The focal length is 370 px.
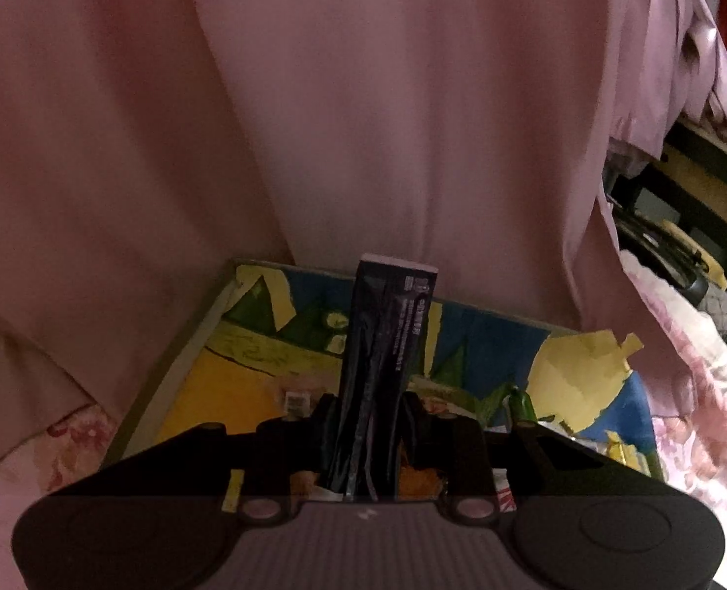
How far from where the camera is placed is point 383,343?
0.161m

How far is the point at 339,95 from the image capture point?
0.184 metres

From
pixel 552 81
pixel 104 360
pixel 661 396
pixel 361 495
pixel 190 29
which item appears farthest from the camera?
pixel 661 396

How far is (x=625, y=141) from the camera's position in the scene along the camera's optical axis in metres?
0.425

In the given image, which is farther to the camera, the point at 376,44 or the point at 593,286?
the point at 593,286

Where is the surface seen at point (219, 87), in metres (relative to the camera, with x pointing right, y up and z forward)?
(-0.087, 0.127, 0.183)

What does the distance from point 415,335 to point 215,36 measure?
0.176m

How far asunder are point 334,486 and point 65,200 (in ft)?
0.745

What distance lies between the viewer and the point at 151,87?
172mm

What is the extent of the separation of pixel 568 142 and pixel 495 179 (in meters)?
0.064

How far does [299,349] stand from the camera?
26.5cm

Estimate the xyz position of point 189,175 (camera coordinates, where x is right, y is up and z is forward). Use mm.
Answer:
(-120, 84, 223)

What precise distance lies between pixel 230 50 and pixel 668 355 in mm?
393

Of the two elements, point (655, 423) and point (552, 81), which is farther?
point (655, 423)

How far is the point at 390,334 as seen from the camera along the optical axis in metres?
0.164

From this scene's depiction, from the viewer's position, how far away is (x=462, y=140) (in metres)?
0.236

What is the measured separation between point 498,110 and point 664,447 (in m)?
0.301

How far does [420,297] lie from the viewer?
0.178 m

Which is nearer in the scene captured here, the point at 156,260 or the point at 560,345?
the point at 156,260

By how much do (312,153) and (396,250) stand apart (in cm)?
10.8

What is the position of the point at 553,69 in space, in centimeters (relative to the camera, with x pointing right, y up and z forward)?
(12.3, 15.0, 18.2)

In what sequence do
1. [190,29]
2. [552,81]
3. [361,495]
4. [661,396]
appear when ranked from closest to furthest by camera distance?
[361,495]
[190,29]
[552,81]
[661,396]

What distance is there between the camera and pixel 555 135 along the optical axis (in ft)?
0.696
